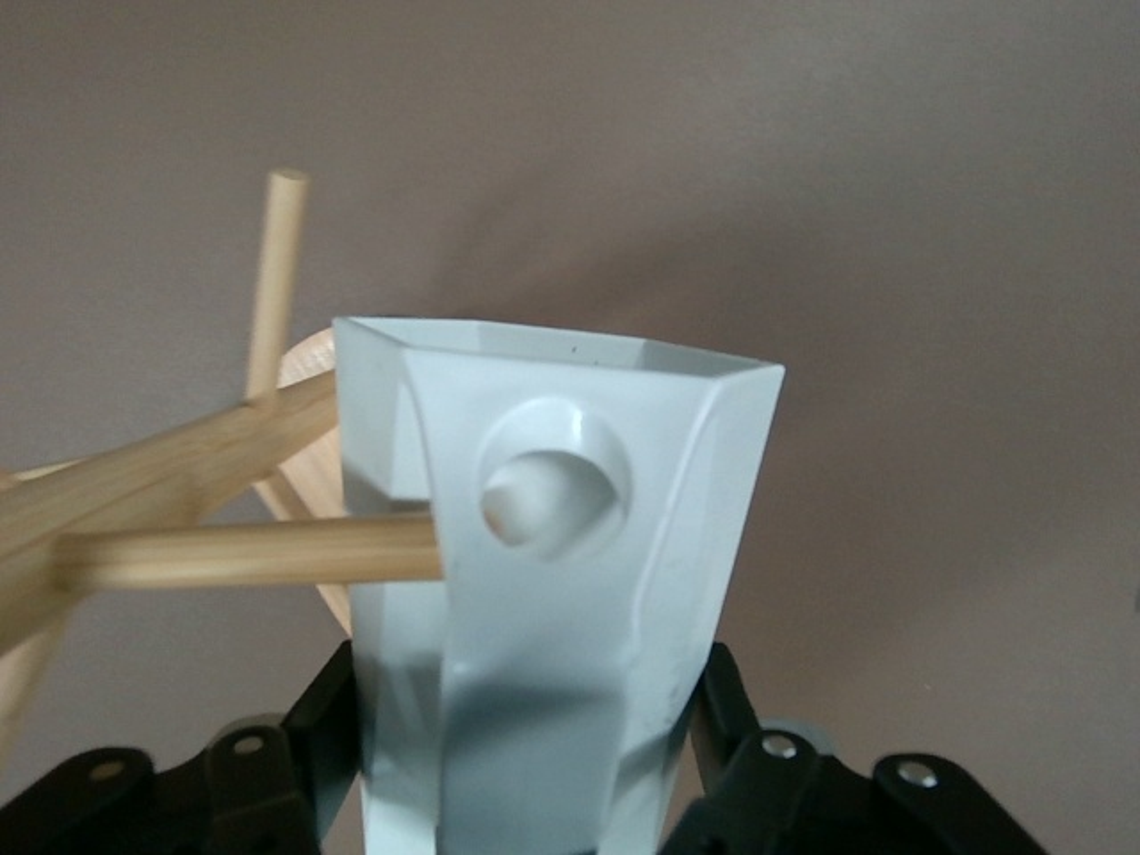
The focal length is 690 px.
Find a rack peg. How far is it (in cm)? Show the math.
Location: (269, 554)
Edge pixels: (63, 564), (437, 547)
Size in the image = sqrt((437 - 63)**2 + (564 - 547)**2) = 374 px
True size ~ 6.1 cm
Depth = focal length * true size / size in the image = 690 * 6.1 / 374 = 11.3 cm
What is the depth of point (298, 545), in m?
0.11
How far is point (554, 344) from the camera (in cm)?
16.8
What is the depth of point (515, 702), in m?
0.11
